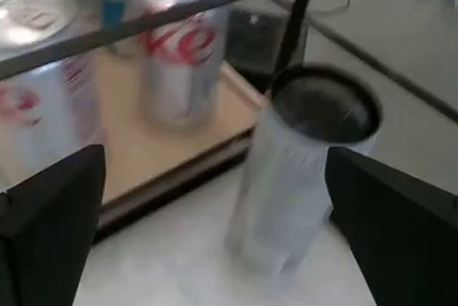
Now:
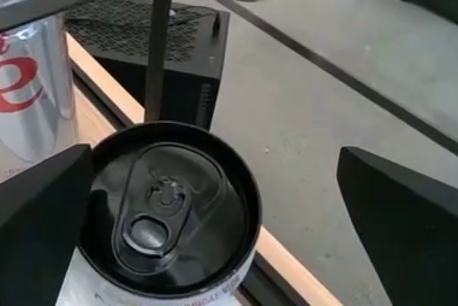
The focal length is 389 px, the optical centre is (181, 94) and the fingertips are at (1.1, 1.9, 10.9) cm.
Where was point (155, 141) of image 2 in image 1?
[320, 75]
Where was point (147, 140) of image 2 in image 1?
[312, 75]
